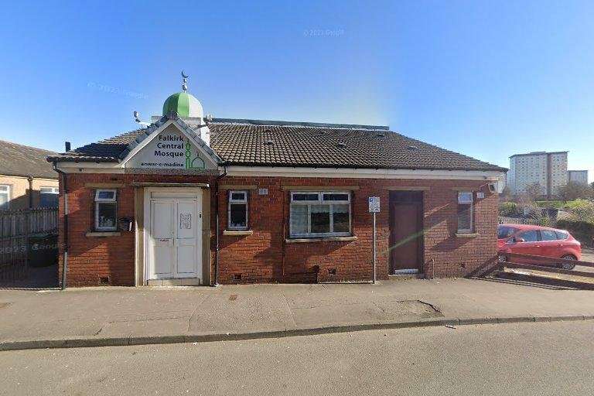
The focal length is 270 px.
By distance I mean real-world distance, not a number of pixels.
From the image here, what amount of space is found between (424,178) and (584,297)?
184 inches

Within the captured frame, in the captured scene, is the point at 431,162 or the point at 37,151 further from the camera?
the point at 37,151

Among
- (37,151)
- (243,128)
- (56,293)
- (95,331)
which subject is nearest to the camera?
(95,331)

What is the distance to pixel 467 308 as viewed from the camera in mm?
5695

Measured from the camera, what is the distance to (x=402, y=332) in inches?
193

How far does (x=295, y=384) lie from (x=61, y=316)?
4776 millimetres

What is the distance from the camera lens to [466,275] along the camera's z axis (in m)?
8.42

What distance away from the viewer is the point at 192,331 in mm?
4680

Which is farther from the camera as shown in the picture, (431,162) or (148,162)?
(431,162)

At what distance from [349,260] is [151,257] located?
532cm

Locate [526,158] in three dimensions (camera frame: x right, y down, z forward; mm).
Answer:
(61706, -10718, 73125)

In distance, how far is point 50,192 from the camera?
16.2m

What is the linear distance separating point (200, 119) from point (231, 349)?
22.3 feet

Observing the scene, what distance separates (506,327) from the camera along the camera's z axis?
5.14 m

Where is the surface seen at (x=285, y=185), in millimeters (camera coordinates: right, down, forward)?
(-327, -348, 7418)

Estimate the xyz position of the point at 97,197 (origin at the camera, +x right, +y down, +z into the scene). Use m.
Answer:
(-5.07, -0.01, 6.92)

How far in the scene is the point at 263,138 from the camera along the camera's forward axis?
985 centimetres

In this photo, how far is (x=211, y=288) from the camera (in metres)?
6.94

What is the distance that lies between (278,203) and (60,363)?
507 cm

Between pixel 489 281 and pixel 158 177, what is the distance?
9707 millimetres

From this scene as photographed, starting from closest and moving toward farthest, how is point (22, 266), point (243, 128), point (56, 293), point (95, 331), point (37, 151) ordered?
point (95, 331), point (56, 293), point (22, 266), point (243, 128), point (37, 151)

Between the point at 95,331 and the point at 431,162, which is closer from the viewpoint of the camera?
the point at 95,331

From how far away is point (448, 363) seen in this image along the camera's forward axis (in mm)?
3930
